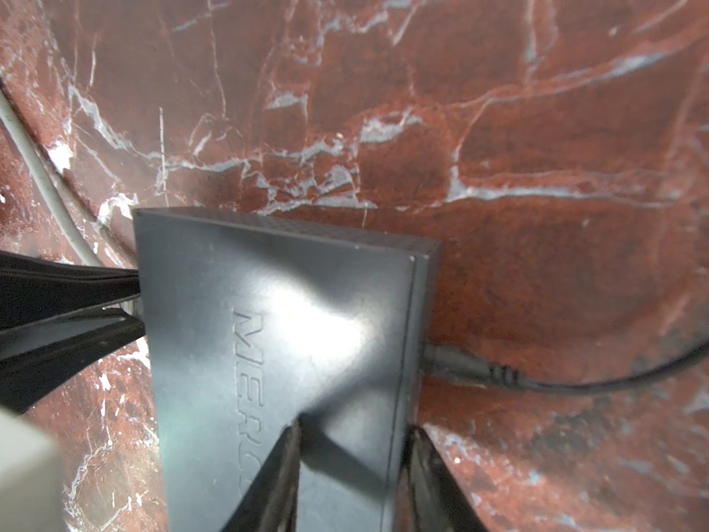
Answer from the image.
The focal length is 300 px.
### How far away is the thin black power lead from the hand's fingertips?
It measures 39 mm.

### How far away is the black box at x=287, y=309 from the hand's fingertips?
It measures 44 mm.

